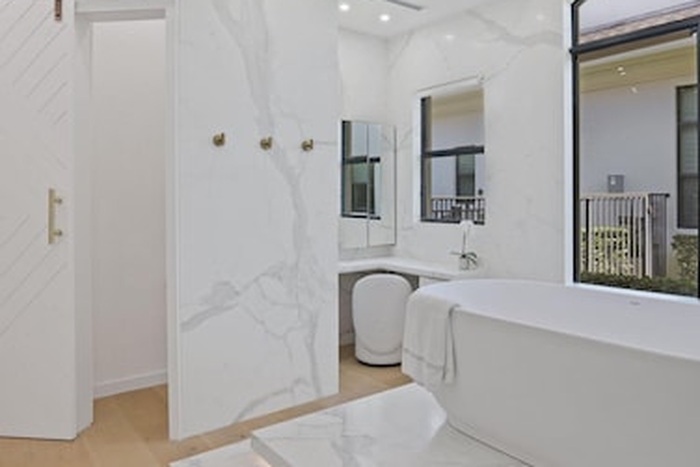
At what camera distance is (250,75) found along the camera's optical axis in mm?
3065

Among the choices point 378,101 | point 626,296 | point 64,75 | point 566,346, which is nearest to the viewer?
point 566,346

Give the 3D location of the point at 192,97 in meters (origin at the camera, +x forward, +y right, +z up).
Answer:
(2.91, -0.81, 0.73)

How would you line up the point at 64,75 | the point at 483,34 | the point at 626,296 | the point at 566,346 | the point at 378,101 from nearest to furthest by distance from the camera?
the point at 566,346 < the point at 626,296 < the point at 64,75 < the point at 483,34 < the point at 378,101

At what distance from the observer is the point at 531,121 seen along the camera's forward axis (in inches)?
135

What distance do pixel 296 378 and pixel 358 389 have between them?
0.43 m

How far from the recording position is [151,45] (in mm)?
3789

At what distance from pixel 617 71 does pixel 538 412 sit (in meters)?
2.28

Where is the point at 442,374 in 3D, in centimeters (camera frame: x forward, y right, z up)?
(234, 41, -61)

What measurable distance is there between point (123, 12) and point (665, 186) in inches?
126

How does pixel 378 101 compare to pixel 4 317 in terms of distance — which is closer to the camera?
pixel 4 317

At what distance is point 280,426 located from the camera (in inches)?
103

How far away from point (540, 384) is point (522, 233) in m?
1.77

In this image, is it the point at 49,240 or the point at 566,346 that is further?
the point at 49,240

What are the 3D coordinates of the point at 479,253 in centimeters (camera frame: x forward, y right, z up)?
(392, 98, -15)

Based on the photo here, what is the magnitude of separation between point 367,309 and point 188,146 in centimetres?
178

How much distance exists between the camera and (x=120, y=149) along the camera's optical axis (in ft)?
12.3

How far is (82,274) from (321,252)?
1297 mm

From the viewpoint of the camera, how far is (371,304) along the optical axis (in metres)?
3.98

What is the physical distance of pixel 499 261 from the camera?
374 cm

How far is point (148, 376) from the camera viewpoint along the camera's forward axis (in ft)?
12.7

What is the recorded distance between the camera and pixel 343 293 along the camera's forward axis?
4.54 m
